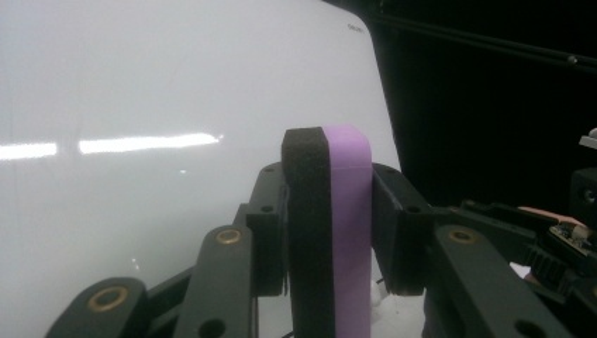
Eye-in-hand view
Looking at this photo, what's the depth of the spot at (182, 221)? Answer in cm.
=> 18.4 centimeters
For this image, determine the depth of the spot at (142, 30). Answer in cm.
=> 19.0 centimeters
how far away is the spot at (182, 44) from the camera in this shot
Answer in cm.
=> 20.6 centimeters
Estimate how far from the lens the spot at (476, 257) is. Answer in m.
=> 0.061 meters
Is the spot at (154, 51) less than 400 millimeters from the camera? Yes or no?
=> yes
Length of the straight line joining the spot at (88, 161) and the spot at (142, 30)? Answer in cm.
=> 9.0 centimeters
